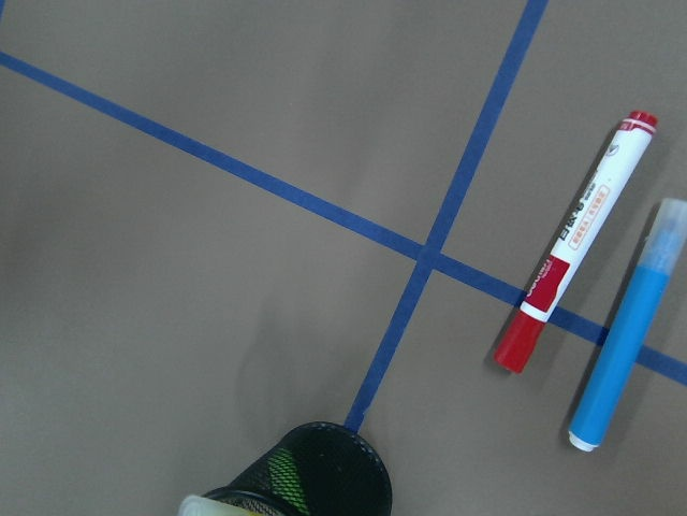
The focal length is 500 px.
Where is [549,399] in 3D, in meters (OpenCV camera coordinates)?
(0.111, 0.077, 0.267)

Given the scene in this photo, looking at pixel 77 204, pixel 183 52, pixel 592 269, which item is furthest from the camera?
pixel 77 204

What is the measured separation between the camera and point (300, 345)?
1.037 feet

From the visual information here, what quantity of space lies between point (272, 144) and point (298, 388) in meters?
0.157

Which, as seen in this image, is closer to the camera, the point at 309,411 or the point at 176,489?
the point at 309,411

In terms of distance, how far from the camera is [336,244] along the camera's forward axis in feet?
1.000

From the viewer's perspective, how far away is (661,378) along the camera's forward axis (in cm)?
24.9

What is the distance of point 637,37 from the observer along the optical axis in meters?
0.247

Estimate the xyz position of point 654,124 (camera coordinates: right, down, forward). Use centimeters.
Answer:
(15.0, -6.4, 23.9)

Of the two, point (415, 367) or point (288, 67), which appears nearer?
point (415, 367)

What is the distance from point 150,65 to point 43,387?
266 millimetres

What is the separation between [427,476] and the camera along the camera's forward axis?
0.955 feet

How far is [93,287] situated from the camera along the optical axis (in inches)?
14.69

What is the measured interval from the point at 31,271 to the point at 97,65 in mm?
170

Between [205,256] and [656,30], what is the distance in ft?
0.947

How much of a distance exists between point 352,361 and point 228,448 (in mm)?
113

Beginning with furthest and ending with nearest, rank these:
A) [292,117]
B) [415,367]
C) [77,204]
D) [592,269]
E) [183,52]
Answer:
[77,204] > [183,52] > [292,117] > [415,367] > [592,269]

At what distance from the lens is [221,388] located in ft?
1.108

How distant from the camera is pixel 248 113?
12.71 inches

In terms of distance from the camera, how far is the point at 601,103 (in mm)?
253

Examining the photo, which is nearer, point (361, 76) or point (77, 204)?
point (361, 76)

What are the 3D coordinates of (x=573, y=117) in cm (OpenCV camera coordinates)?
(12.0, -7.2, 25.8)

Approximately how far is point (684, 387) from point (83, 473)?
16.19 inches
